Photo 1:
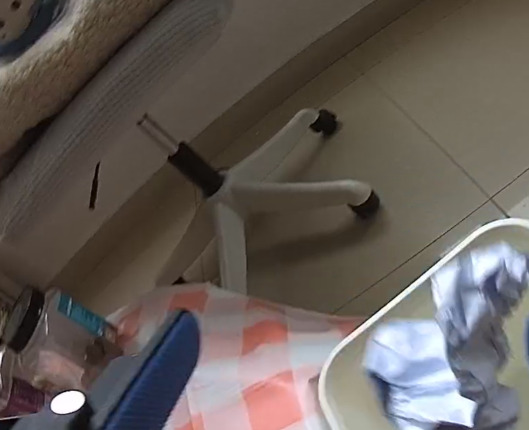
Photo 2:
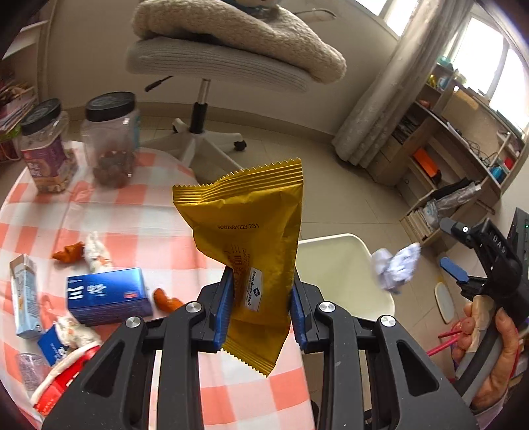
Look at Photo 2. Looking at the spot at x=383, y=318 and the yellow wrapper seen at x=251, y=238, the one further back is the yellow wrapper seen at x=251, y=238.
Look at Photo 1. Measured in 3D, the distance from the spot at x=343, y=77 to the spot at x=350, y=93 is 100 mm.
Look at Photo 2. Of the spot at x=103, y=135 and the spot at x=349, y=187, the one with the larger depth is the spot at x=349, y=187.
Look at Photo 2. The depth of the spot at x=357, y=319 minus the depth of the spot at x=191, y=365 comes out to 22 mm.
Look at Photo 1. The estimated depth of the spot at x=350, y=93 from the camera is 1066 mm.
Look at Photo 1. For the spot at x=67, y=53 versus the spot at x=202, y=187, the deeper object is the spot at x=202, y=187.
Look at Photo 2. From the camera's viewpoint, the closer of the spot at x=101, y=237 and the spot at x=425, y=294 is the spot at x=101, y=237.
